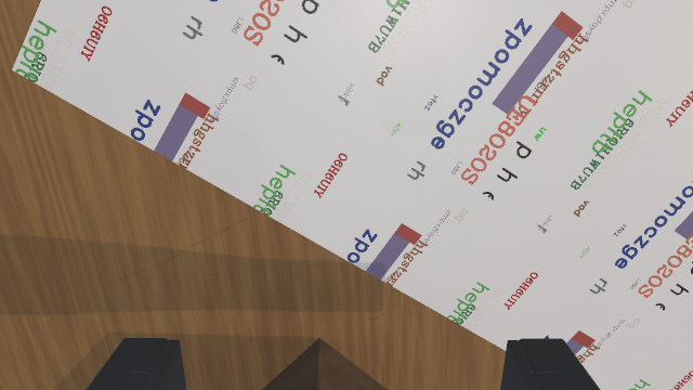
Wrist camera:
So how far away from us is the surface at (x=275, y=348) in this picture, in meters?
0.129 meters

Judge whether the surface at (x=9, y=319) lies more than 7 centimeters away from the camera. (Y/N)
Y

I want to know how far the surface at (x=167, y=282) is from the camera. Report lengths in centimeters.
12.2 centimeters

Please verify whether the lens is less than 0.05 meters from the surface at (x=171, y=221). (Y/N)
N

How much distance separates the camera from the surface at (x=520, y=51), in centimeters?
10.4 centimeters

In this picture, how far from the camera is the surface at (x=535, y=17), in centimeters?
10.2 centimeters

